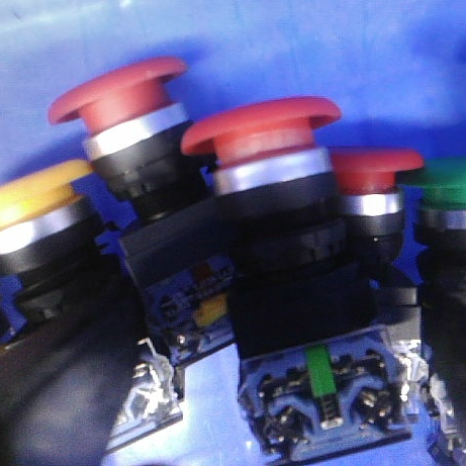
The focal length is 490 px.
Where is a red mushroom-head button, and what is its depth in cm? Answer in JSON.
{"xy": [127, 92], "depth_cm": 12.4}
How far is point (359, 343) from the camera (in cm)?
10.8
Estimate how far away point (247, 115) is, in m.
0.106
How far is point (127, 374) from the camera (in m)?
0.107
